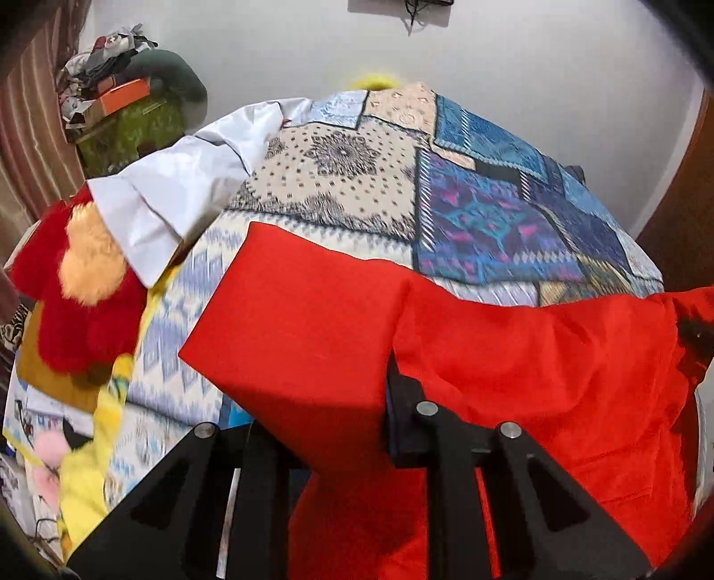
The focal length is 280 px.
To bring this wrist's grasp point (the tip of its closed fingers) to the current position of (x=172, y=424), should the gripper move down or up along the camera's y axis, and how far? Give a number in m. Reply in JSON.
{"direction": "down", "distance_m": 0.062}

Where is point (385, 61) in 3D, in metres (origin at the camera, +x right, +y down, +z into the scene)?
(0.124, -0.995, 0.900)

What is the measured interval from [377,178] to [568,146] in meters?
1.500

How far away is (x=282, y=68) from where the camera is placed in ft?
3.052

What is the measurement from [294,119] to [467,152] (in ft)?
1.062

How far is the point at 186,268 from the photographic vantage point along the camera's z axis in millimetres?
230

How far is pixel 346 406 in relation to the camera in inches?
2.99

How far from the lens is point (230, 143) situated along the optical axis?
38.9 centimetres

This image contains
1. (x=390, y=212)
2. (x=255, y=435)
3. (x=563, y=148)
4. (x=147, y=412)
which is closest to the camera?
(x=255, y=435)

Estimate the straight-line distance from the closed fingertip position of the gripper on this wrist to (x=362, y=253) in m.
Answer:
0.171

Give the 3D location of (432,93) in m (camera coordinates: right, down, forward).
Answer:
(0.156, -0.404, 0.454)

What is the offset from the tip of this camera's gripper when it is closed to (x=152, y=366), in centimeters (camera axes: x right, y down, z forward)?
(-15.7, 2.6, 3.0)

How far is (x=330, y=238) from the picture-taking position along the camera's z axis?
0.953 feet

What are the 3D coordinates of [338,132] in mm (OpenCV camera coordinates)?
(-31, -243, 383)

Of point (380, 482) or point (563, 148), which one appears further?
point (563, 148)

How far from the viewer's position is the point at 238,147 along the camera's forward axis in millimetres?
384

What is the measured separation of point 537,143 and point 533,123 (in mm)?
125

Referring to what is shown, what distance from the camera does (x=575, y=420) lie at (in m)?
0.123

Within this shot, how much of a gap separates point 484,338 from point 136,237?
37.8cm

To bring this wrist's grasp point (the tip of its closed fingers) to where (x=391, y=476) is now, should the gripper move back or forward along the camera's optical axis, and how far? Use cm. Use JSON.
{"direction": "back", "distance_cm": 5.2}

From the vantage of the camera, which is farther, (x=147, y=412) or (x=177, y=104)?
(x=177, y=104)

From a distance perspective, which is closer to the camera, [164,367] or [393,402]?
[393,402]

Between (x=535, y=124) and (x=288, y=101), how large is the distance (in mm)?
1281

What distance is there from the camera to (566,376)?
0.456 feet

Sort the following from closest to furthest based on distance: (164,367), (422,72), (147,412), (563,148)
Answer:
1. (147,412)
2. (164,367)
3. (422,72)
4. (563,148)

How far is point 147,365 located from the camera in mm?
158

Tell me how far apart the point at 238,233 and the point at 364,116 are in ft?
1.026
